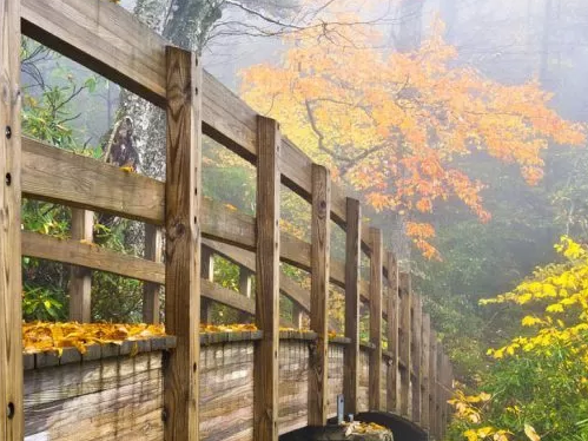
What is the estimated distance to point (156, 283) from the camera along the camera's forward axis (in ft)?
18.4

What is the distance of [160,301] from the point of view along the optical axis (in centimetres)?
652

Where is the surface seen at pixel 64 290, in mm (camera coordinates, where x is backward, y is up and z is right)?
(-6399, -600, -1963)

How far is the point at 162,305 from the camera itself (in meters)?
7.07

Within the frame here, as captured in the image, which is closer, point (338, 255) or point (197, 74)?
point (197, 74)

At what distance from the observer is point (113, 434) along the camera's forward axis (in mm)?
2677

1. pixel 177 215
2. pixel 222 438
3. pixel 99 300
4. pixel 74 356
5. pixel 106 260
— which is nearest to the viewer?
pixel 74 356

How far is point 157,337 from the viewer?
292 centimetres

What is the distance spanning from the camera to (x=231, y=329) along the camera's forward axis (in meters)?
4.13

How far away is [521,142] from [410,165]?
2691 millimetres

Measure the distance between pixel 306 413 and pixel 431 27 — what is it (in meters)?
23.3

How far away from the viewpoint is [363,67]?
1737 cm

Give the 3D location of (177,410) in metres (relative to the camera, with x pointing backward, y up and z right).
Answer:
(-3.10, -0.79, -0.49)

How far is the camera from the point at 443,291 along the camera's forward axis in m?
18.8

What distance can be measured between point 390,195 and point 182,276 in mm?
15172

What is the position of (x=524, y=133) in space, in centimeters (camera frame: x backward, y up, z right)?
(-2136, 231, 628)

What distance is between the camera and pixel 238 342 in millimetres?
3955

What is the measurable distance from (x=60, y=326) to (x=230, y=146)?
128 centimetres

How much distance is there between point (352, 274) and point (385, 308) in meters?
2.14

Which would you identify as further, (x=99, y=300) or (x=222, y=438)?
(x=99, y=300)

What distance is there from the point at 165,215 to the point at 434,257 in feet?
55.1

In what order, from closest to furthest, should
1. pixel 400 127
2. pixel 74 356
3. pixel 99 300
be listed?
pixel 74 356 < pixel 99 300 < pixel 400 127

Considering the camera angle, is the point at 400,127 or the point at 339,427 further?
the point at 400,127
